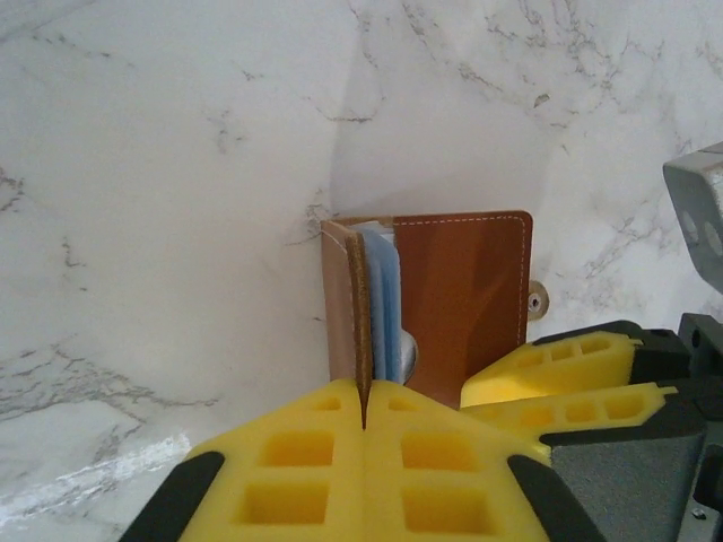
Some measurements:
more distant of the spot at (214, 271) / the spot at (380, 303) ... The spot at (214, 271)
closer to viewer the spot at (209, 462) vs the spot at (142, 263) ... The spot at (209, 462)
the spot at (69, 318) depth estimate ... 4.4 inches
nearer of the spot at (600, 459) and the spot at (225, 496) ... The spot at (225, 496)
dist the spot at (214, 271) to the spot at (380, 303) ... 2.4 inches
range the spot at (209, 462) to the spot at (69, 318) ... 2.9 inches
measured distance the spot at (142, 263) to the spot at (225, 496) ... 3.3 inches
